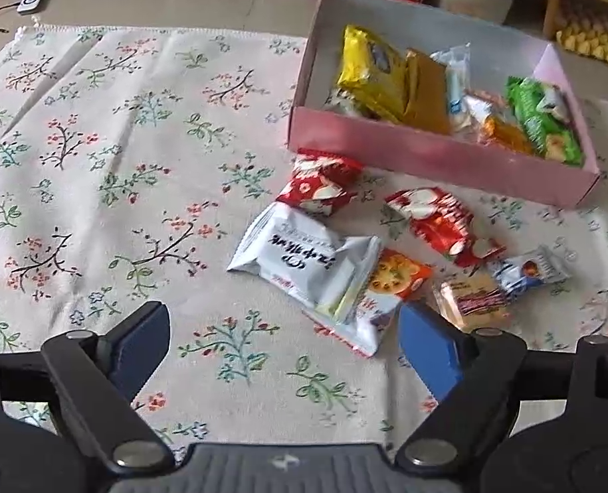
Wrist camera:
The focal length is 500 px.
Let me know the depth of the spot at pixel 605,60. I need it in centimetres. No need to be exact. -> 111 centimetres
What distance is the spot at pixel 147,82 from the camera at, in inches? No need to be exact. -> 16 inches
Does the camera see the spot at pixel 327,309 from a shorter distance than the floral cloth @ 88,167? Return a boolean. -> True
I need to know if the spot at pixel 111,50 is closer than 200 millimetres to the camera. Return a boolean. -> False
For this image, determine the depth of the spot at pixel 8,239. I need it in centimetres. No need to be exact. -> 30 centimetres
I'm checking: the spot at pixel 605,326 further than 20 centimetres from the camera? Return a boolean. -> True
